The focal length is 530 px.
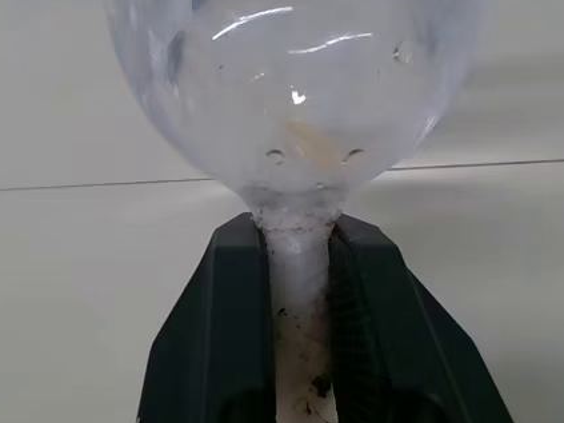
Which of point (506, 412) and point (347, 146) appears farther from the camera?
point (347, 146)

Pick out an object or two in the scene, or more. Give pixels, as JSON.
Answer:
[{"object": "bowl", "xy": [288, 19]}]

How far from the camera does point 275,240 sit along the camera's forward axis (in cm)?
8.2

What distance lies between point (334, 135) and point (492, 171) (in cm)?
10.1

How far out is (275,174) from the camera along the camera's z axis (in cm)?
8.5

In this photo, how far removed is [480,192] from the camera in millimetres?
167

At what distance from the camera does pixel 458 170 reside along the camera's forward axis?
0.568ft

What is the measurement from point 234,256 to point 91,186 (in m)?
0.144

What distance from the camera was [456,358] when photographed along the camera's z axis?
0.066 metres

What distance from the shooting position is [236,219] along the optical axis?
87 millimetres

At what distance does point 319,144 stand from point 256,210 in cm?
1.5

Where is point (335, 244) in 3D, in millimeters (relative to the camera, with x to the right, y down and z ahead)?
(8, 5, 81)

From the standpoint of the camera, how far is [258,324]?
6.4 cm

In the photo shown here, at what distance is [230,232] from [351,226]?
0.063 feet

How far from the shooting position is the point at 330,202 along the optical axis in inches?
3.40

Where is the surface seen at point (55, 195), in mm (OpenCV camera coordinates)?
(-89, -6, 200)
